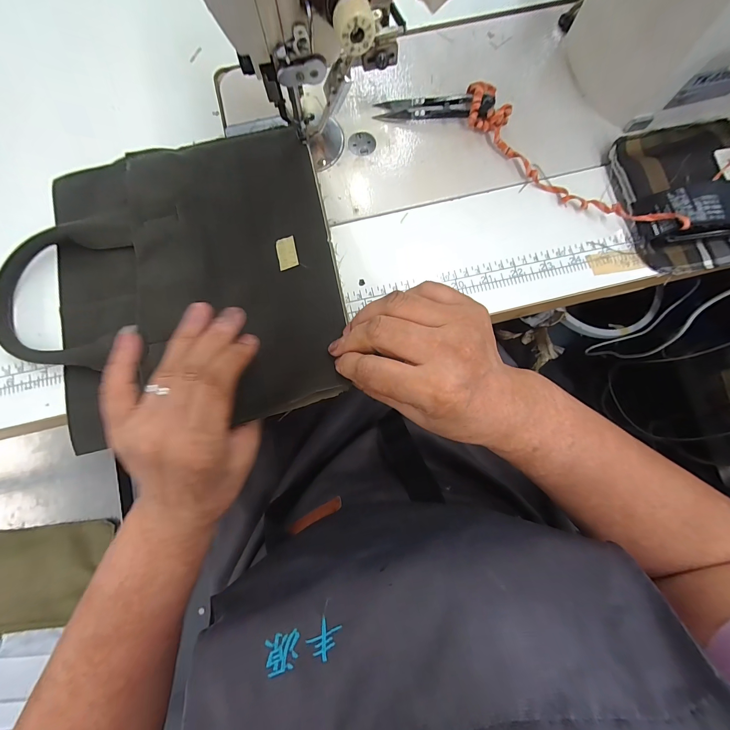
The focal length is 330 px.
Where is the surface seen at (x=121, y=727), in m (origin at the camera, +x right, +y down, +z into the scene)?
(-0.151, 0.224, 0.205)

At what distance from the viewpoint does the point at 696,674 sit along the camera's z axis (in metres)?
0.143

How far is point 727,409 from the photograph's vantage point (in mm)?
737

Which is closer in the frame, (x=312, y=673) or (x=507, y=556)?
(x=312, y=673)

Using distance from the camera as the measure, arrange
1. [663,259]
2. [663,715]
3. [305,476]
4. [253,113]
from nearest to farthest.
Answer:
[663,715], [663,259], [253,113], [305,476]

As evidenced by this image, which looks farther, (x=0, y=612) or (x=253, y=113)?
(x=0, y=612)

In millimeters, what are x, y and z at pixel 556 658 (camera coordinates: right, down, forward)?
(88, 135, 152)

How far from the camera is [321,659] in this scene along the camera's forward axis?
16.1 centimetres

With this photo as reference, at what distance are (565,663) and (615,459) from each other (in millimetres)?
130

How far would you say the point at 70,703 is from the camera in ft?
0.646

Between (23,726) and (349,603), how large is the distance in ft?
0.701

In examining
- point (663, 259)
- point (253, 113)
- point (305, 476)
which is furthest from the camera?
point (305, 476)

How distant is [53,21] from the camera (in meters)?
0.329

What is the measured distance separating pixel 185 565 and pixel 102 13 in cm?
52.2

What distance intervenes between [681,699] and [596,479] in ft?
0.349

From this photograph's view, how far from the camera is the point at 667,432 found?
86.7cm

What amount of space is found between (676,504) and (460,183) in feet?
0.961

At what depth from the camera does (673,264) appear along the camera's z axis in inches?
10.56

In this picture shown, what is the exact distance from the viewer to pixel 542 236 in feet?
0.909

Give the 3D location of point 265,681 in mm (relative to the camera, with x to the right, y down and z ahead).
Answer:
(-48, 151, 158)

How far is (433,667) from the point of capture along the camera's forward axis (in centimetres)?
15.2

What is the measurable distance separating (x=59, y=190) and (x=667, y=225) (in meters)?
0.498

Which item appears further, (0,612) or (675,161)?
(0,612)
